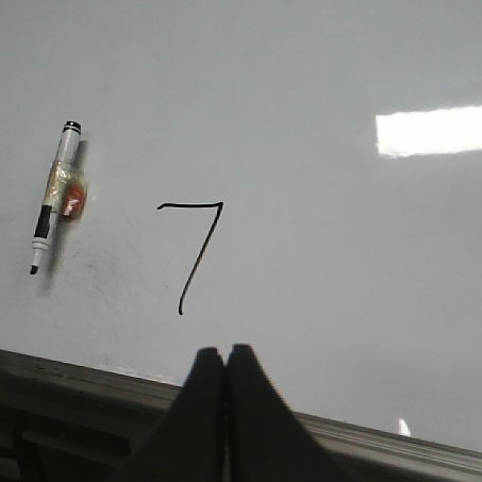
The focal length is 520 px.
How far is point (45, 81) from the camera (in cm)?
52.4
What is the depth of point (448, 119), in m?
0.341
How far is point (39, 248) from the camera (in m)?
0.426
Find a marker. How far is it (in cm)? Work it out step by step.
Pixel: (61, 172)
Edges: (34, 273), (73, 122)
Size in pixels = √((73 − 34)² + (273 − 122)²) = 156 px
Physical size ≈ 13.4 cm
Depth = focal length × physical size ÷ size in pixels = 520 × 13.4 ÷ 156 = 44.7 cm
